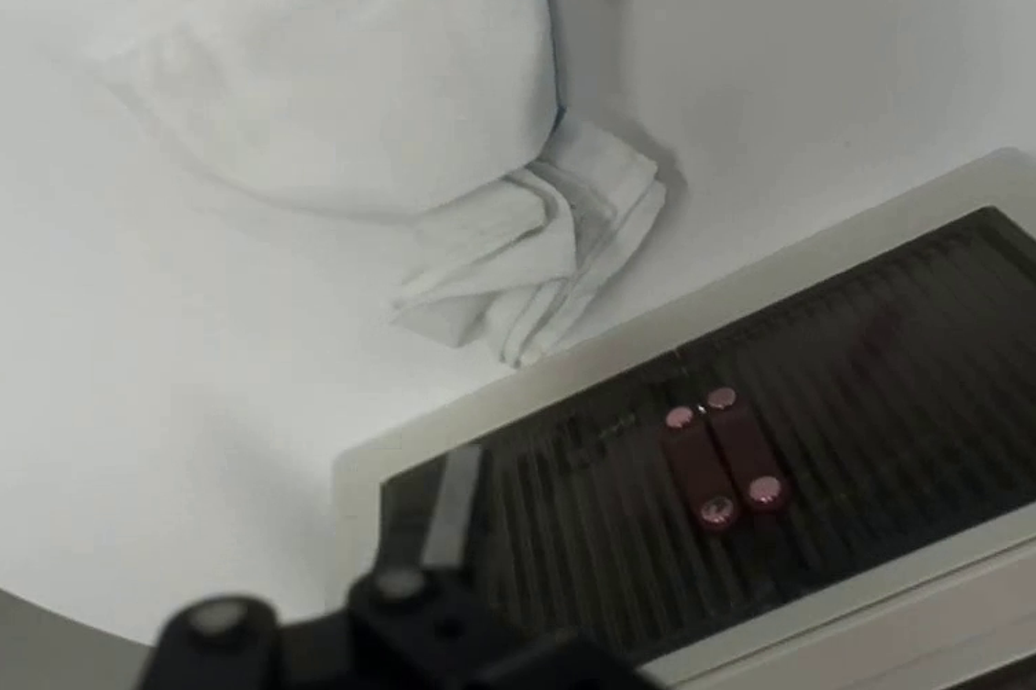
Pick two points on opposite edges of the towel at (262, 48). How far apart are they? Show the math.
Real size ≈ 22.9 cm
Opposite edges: (96, 48), (551, 48)
Size in the image = 551 - 96 = 455 px
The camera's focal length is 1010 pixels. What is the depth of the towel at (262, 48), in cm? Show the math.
Depth = focal length · real size / size in the image = 1010 · 22.9 / 455 = 50.8 cm
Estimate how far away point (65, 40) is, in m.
0.50
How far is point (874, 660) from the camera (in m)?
0.40
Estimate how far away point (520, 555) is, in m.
0.54
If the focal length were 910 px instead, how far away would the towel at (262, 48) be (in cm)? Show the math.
Depth = focal length · real size / size in the image = 910 · 22.9 / 455 = 45.8 cm
